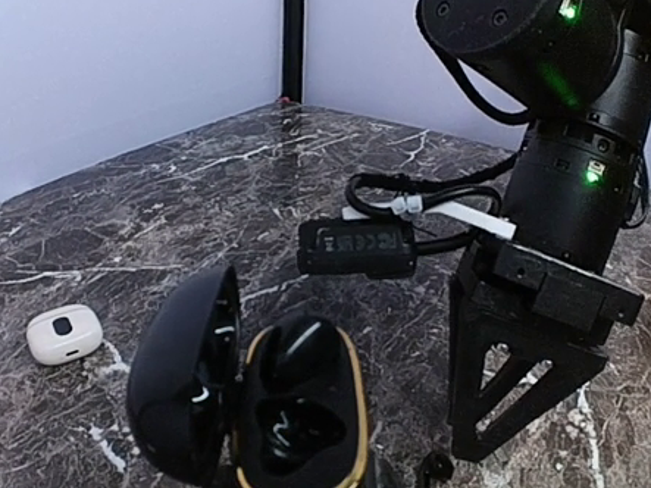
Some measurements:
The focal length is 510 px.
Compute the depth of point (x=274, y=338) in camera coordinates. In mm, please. 97 mm
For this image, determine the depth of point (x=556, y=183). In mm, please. 193 mm
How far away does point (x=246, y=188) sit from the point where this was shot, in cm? 56.0 cm
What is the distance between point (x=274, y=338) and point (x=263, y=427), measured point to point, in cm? 2.0 cm
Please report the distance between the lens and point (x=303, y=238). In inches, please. 8.9 in
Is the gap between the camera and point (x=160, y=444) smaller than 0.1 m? yes
